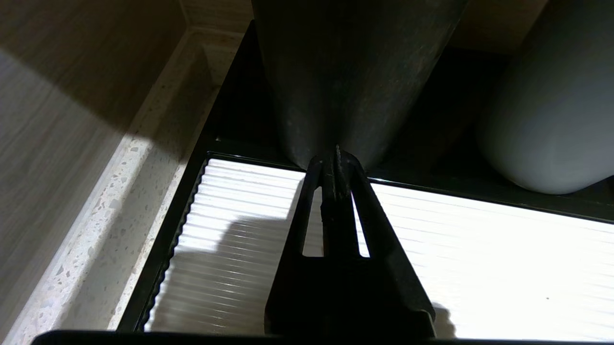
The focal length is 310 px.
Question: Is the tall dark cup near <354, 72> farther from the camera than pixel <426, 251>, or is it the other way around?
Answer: pixel <426, 251>

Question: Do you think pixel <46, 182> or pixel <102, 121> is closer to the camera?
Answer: pixel <46, 182>

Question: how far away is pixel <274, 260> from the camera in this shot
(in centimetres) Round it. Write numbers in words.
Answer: thirteen centimetres

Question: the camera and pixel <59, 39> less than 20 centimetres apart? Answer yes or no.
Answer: yes

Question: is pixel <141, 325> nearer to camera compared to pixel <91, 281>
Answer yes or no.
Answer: yes

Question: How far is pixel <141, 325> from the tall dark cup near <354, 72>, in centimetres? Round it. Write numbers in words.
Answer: twelve centimetres

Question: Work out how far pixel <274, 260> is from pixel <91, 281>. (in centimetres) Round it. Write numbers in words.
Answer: ten centimetres

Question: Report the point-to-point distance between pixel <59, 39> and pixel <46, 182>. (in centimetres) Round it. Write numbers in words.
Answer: six centimetres

